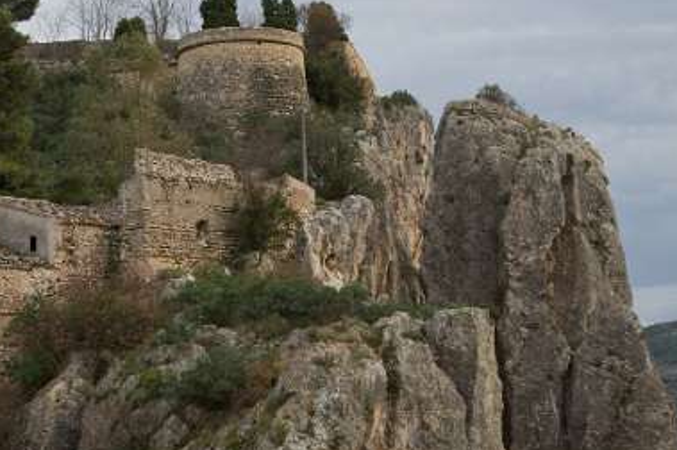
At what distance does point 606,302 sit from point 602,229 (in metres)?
1.75

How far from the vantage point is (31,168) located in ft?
110

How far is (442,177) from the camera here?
110ft

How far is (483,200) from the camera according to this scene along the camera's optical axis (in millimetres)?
32768

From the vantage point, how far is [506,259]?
31.6 meters

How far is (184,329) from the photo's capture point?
2410cm

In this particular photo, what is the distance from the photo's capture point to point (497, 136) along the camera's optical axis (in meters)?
33.2

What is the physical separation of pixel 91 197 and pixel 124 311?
8337 mm

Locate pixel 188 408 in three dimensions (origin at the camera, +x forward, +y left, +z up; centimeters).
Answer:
(2159, 211, -258)

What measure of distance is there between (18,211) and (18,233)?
1.38 ft

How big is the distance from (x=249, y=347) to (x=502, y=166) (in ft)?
37.5

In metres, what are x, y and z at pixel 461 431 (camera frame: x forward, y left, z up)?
(22.20, -1.76, -2.95)

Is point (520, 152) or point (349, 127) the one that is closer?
point (520, 152)

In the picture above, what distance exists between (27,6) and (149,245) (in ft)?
40.5

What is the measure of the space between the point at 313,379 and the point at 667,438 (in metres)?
11.9

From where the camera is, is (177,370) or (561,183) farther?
(561,183)

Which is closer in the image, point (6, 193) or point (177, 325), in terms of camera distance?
point (177, 325)

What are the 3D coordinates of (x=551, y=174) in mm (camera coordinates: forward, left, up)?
(32279, -4387, 1053)

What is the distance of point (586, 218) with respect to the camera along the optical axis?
106 feet

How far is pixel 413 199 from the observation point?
1808 inches

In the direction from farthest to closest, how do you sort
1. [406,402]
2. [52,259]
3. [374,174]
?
[374,174] → [52,259] → [406,402]

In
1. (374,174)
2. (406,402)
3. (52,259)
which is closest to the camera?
(406,402)

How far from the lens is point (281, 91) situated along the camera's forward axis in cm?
4383
